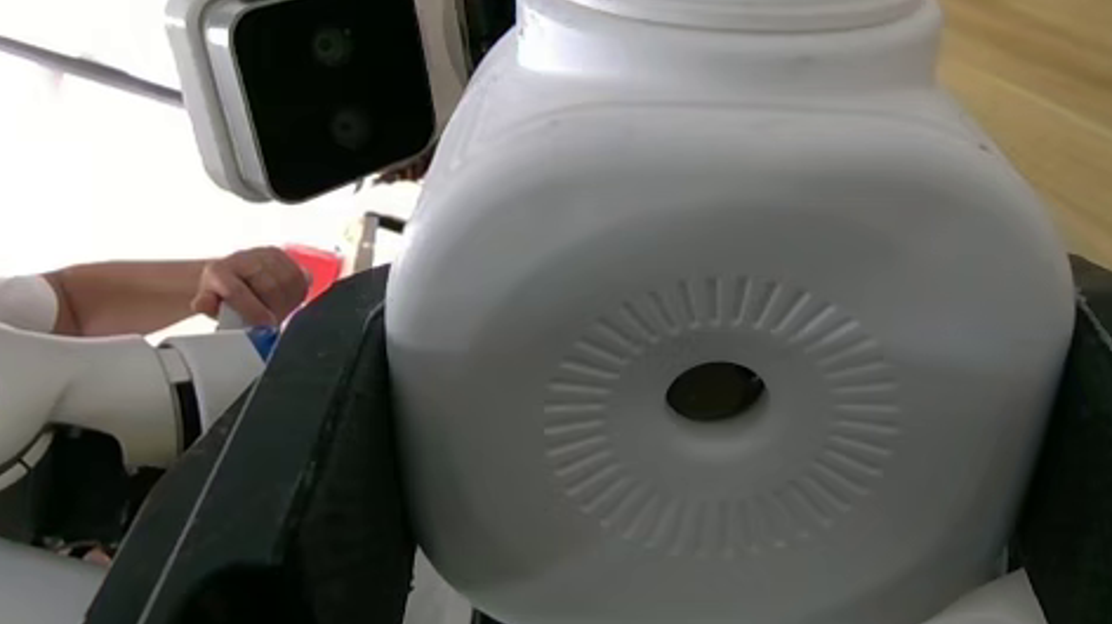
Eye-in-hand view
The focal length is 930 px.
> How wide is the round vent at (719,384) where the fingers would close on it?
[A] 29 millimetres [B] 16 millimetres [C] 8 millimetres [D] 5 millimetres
[A]
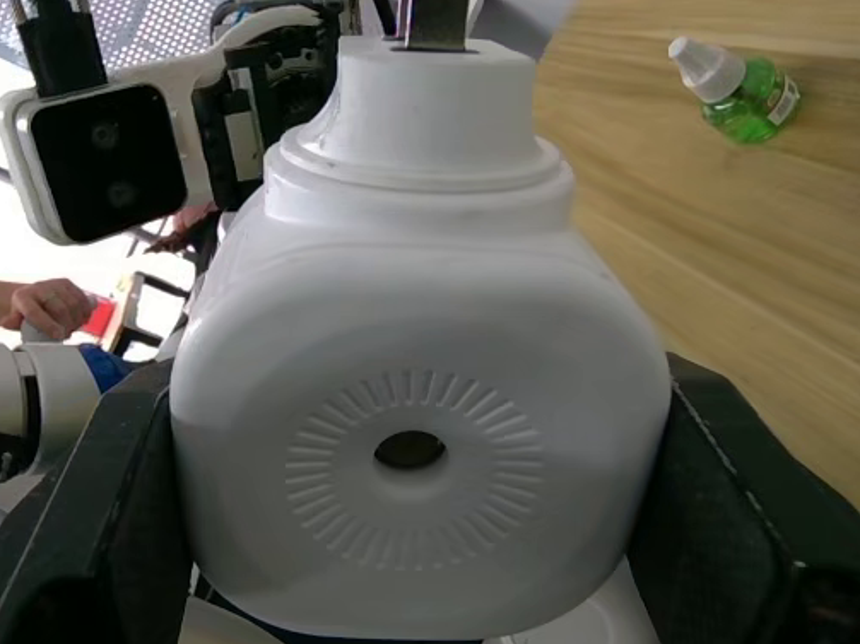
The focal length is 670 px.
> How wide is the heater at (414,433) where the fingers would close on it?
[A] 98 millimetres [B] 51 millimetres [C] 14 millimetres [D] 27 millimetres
[B]
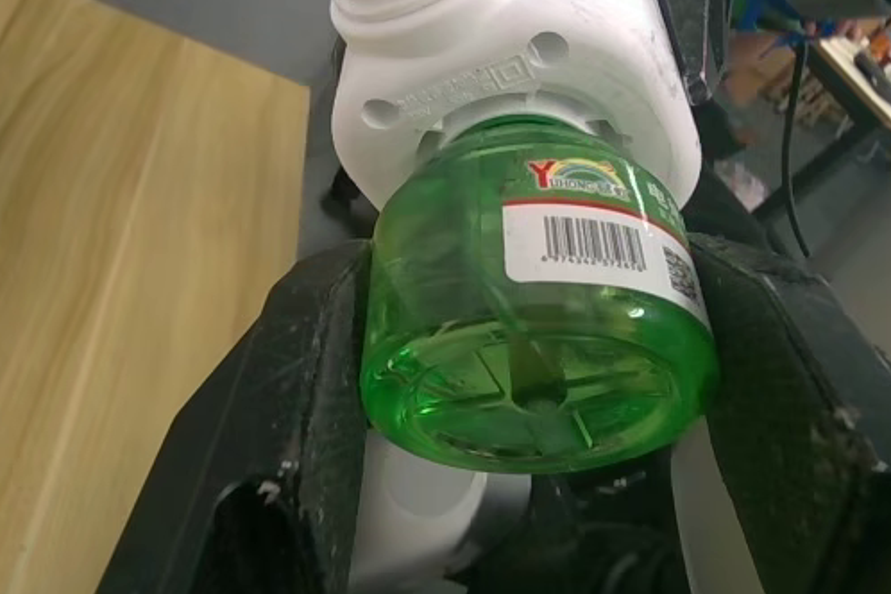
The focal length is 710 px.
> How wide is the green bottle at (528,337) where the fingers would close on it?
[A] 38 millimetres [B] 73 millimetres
[A]
